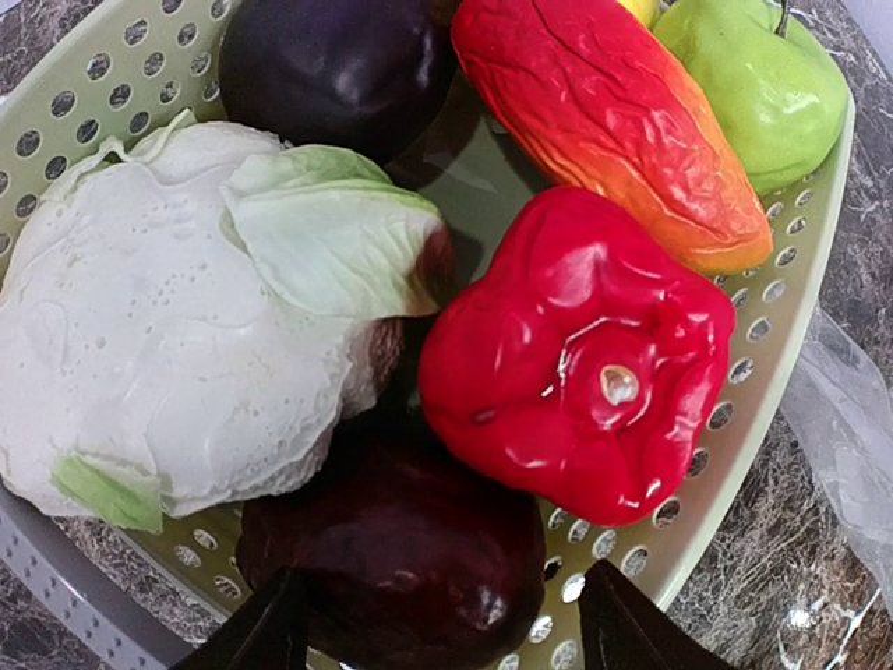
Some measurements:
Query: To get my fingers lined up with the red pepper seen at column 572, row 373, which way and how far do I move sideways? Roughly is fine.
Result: Right: 1 inch.
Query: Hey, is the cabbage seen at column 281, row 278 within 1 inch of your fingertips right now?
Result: No.
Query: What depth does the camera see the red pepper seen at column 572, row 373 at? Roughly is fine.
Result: About 4 inches.
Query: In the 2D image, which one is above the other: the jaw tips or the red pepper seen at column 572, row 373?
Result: In the 2D image, the red pepper seen at column 572, row 373 is above the jaw tips.
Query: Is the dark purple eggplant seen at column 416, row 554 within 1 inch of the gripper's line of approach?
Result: Yes.
